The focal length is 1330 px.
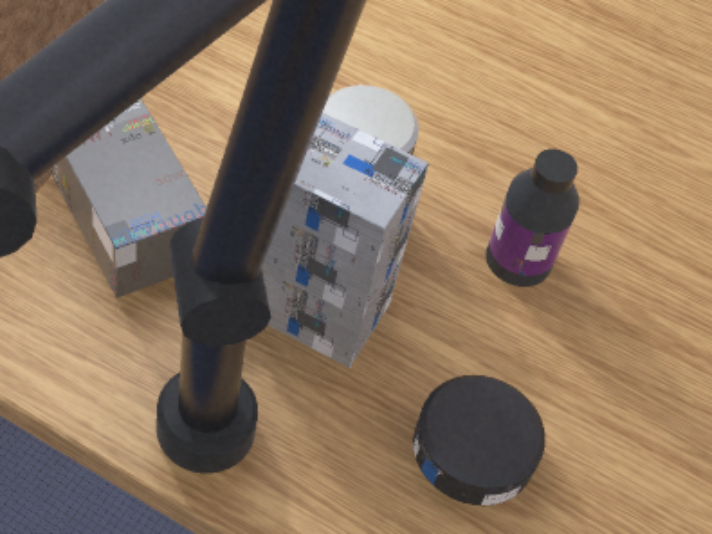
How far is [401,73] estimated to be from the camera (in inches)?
44.54

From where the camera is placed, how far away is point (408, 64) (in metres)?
1.138

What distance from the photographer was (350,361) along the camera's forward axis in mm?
950

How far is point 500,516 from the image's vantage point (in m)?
0.909

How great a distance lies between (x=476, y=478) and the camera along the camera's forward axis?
884 millimetres

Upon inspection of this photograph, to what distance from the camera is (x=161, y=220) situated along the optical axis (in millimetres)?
932

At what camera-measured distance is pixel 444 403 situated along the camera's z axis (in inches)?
35.91

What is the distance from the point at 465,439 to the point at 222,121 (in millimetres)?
343

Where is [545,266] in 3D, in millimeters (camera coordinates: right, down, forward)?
(139, -1, 1003)

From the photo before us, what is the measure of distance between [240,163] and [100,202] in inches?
11.82

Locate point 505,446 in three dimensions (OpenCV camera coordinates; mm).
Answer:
(99, 119, 900)

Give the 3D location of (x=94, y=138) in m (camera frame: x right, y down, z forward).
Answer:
(-0.192, -0.095, 0.967)

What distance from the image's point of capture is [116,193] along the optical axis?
3.086 ft

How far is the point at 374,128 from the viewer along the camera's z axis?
0.945 m

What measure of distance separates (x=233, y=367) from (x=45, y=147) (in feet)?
1.071

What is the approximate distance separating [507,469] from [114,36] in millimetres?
482
